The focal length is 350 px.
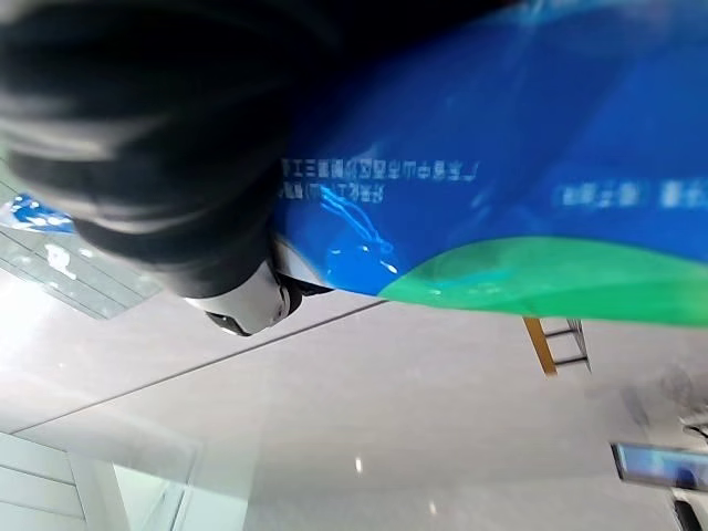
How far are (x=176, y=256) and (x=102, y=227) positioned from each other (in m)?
0.014

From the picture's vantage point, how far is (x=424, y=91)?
0.227 ft

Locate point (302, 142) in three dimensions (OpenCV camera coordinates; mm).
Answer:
(-7, -32, 80)

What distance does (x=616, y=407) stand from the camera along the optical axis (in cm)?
71.5

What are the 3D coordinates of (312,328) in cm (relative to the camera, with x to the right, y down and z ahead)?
(-3.4, 6.8, 52.9)

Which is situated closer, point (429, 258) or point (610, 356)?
point (429, 258)

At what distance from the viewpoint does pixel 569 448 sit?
34.83 inches

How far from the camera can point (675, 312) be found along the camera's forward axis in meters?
0.056

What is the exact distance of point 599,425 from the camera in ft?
2.555

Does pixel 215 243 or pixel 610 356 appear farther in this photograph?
pixel 610 356

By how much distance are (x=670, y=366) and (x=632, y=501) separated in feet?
2.099

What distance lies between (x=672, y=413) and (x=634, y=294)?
972mm

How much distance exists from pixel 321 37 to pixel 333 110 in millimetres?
13

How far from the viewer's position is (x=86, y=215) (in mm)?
65

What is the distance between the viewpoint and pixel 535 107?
5.4cm

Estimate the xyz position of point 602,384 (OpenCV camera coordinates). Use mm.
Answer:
(500, 189, 650)

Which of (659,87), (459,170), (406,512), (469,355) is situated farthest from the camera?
(406,512)

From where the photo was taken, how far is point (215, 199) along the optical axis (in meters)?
0.063

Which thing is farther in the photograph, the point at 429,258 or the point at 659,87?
the point at 429,258

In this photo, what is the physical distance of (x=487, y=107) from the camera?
0.209 feet

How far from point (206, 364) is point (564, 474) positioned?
1.100 metres

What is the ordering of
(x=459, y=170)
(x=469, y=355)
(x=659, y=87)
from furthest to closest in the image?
1. (x=469, y=355)
2. (x=459, y=170)
3. (x=659, y=87)
